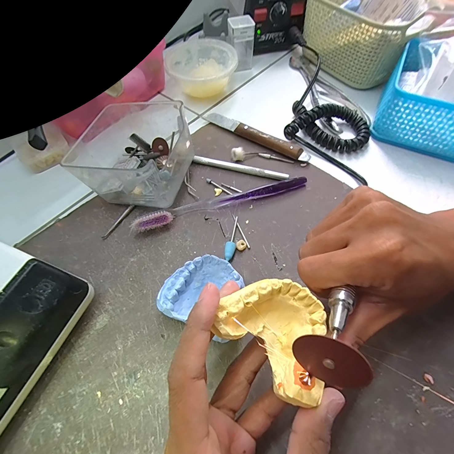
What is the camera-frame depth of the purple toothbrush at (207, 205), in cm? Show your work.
Edge pixels: (130, 227), (306, 178)
True size parallel to the image plane ≈ 19.4 cm
Size in pixels = √((306 - 130)² + (227 - 178)²) = 183 px
Focal length ≈ 240 px
Distance from the camera = focal length · true size / size in pixels = 240 · 19.4 / 183 = 25.4 cm
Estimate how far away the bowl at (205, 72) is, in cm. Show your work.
Edge pixels: (164, 65), (237, 65)
True size parallel to the image plane ≈ 11.0 cm
Size in pixels = 237 - 164 = 73 px
Distance from the camera = focal length · true size / size in pixels = 240 · 11.0 / 73 = 36.2 cm
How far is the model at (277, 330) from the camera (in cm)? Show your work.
Edge pixels: (288, 279), (288, 403)
True size parallel to the image plane ≈ 7.1 cm
Size in pixels = 403 - 279 = 124 px
Distance from the camera = focal length · true size / size in pixels = 240 · 7.1 / 124 = 13.7 cm
